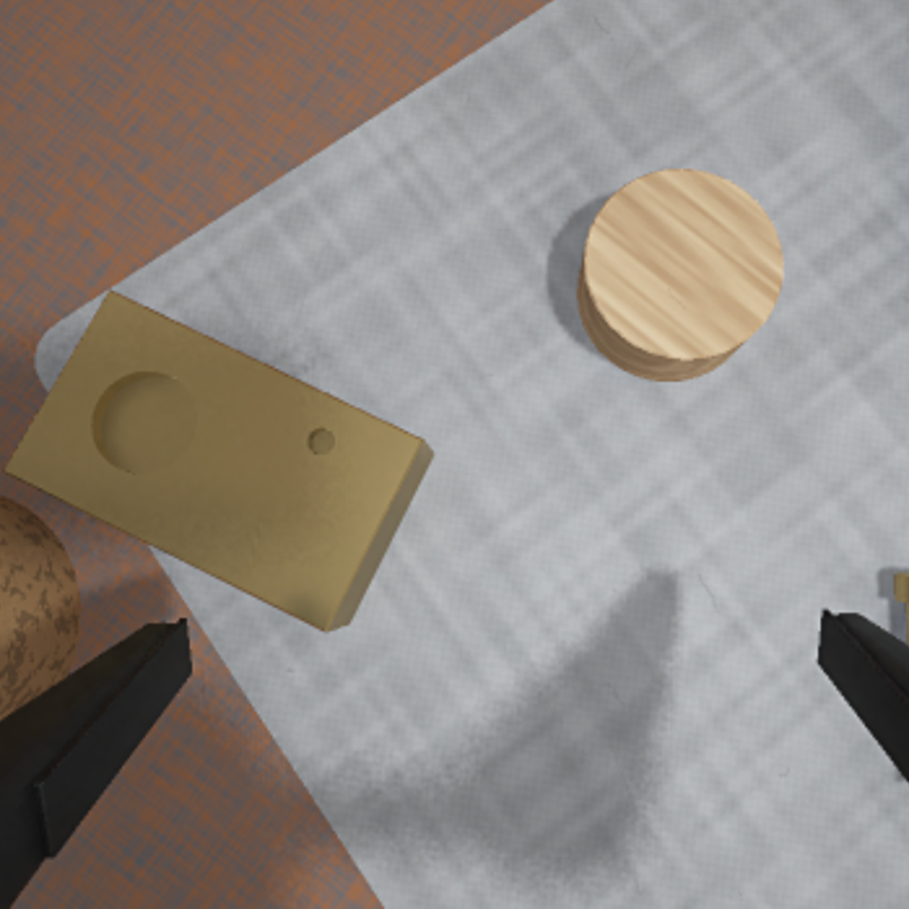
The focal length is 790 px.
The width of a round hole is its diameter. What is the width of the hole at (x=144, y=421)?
0.9 inches
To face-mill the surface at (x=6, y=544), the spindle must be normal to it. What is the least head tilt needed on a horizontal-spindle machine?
3°
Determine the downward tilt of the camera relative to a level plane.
81°
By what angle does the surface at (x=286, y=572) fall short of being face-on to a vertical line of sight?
0°
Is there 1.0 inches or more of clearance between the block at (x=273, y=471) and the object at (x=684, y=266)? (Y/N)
Y
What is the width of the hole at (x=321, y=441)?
0.2 inches
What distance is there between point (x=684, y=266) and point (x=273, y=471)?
3.9 inches
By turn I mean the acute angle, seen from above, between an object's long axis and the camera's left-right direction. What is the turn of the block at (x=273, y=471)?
26°
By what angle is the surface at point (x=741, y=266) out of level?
0°
